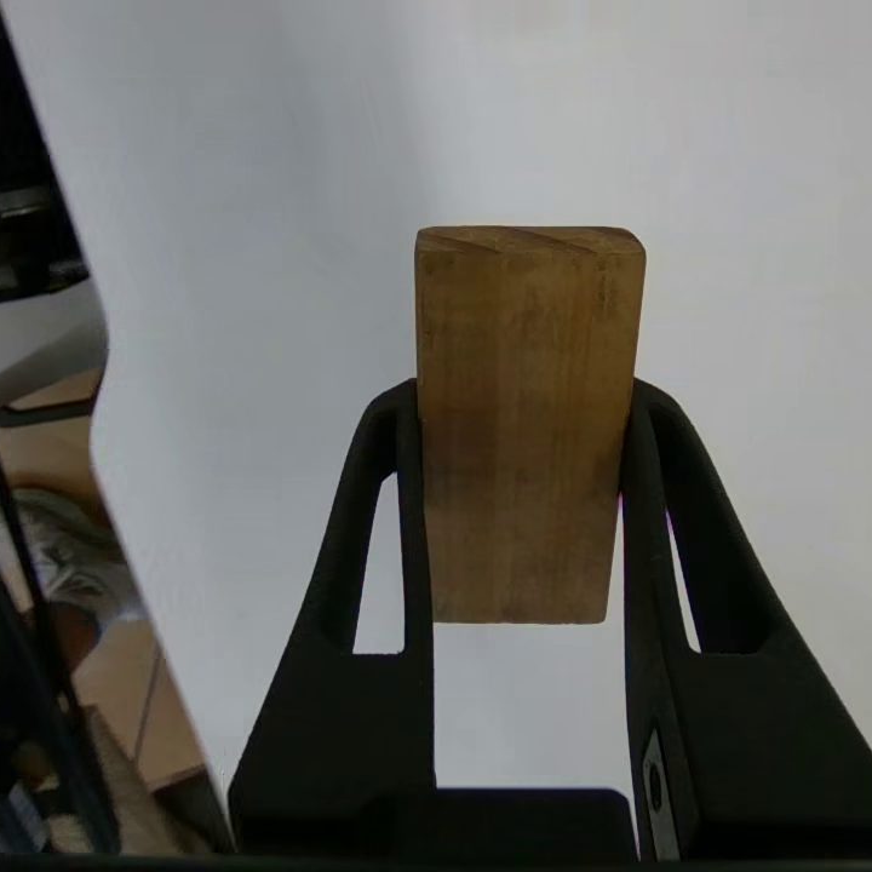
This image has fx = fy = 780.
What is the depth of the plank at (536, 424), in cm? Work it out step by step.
True span ≈ 2.6 cm
Opposite edges: (422, 423), (624, 426)
Span in the image = sqrt((624 - 422)^2 + (426 - 423)^2) = 202 px
Depth = focal length * true span / span in the image = 780 * 2.6 / 202 = 10.0 cm
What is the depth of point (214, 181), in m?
0.303
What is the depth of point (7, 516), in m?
0.358
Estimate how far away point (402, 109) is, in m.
0.298
